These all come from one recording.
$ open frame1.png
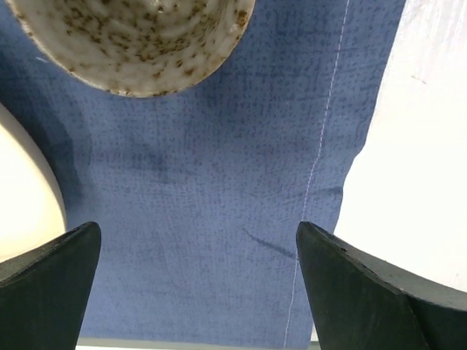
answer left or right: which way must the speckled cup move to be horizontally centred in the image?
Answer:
Right
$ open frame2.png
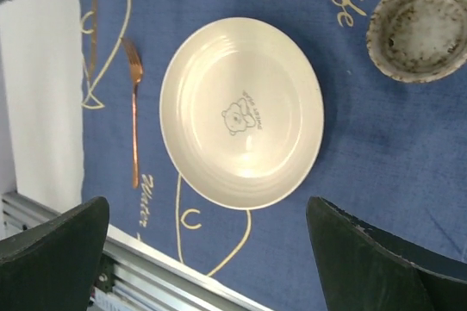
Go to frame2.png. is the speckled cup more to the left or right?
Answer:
Right
